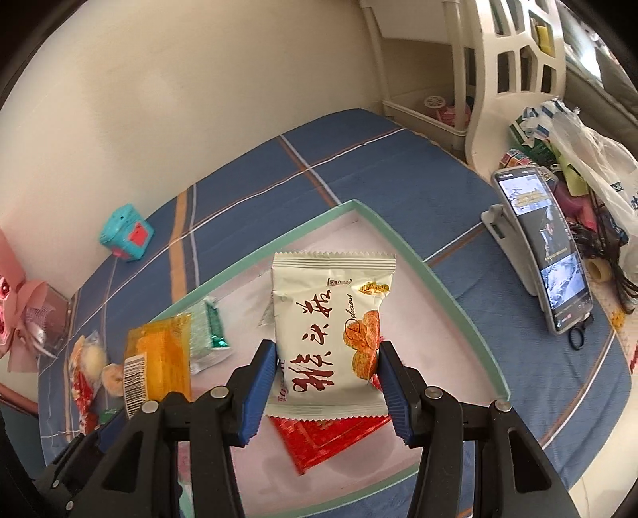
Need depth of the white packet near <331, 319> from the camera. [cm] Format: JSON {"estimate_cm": 11.2}
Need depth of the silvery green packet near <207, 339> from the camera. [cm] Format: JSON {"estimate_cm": 20.1}
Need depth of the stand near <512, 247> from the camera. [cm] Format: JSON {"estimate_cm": 19.5}
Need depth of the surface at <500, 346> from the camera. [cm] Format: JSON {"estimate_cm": 16.1}
